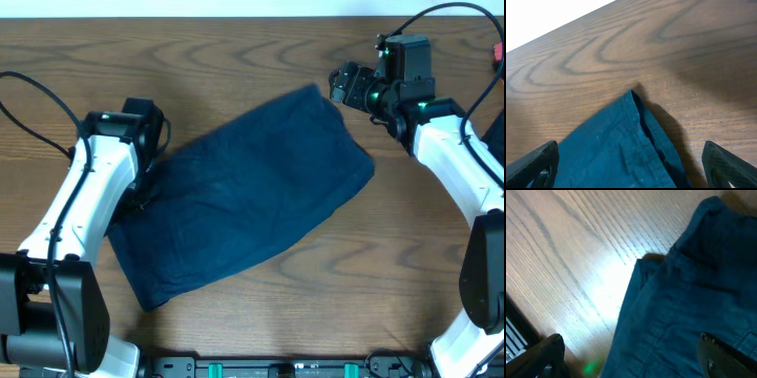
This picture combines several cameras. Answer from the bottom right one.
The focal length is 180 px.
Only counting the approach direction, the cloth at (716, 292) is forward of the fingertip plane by 0.064 m.
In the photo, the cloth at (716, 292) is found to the right of the gripper.
